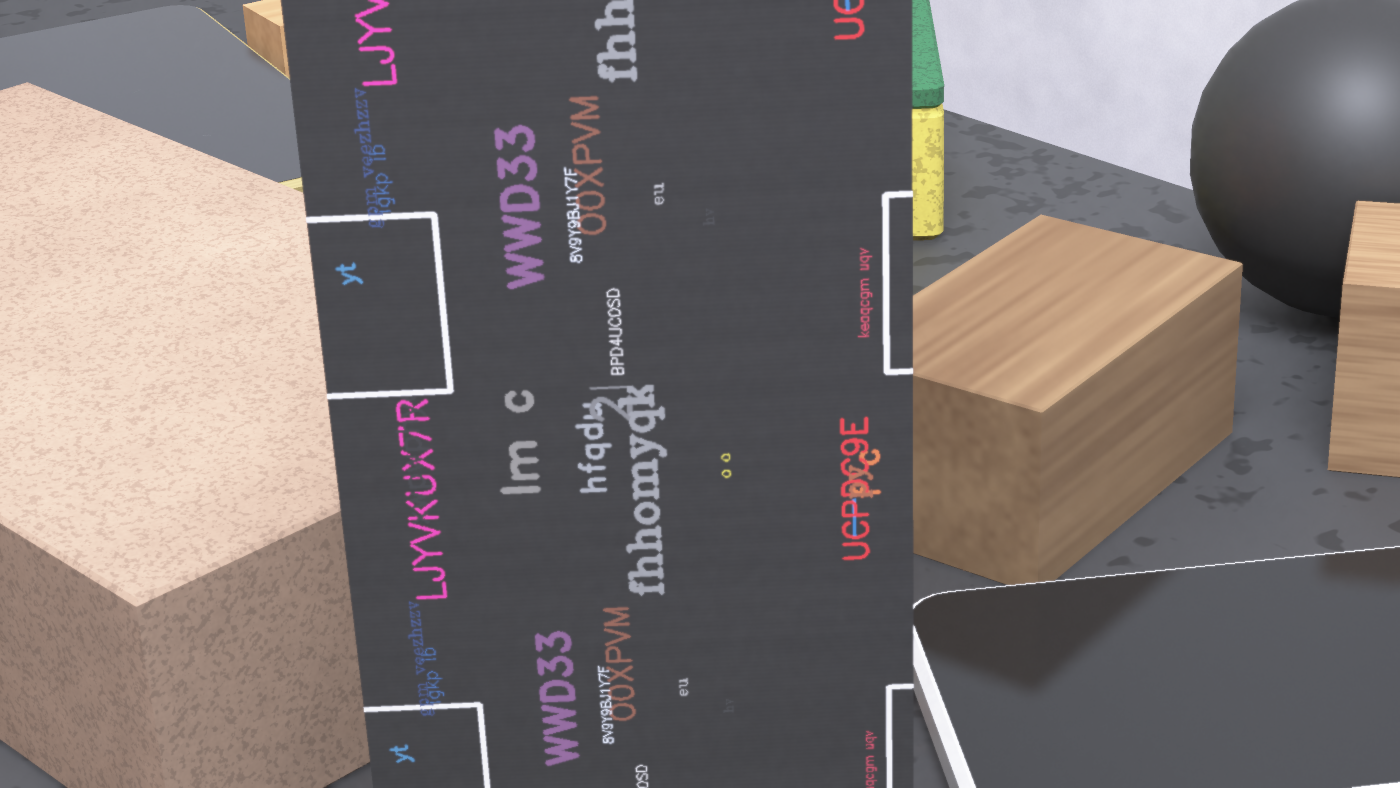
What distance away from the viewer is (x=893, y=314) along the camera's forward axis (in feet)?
0.933

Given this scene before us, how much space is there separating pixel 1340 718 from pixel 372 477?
18.6 cm

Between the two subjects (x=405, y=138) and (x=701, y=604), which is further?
(x=701, y=604)

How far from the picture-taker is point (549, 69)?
271 mm

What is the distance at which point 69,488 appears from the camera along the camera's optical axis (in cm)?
40.7

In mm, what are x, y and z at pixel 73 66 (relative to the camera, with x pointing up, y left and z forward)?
(92, 176, 716)

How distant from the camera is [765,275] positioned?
0.925 feet

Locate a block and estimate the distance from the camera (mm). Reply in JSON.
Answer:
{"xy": [1063, 392], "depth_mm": 448}

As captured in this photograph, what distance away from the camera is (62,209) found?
513 millimetres

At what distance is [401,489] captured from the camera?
0.293 meters

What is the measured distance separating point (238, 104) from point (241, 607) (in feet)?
1.042

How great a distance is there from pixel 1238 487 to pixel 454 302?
24.9cm

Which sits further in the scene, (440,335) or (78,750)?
(78,750)

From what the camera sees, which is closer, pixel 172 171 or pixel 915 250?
pixel 172 171

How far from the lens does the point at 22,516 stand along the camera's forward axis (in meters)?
0.400

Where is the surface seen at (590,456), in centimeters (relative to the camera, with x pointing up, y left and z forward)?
(-0.7, 1.3, 29.2)

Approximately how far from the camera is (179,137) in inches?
26.09

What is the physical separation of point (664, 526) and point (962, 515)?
0.575 ft
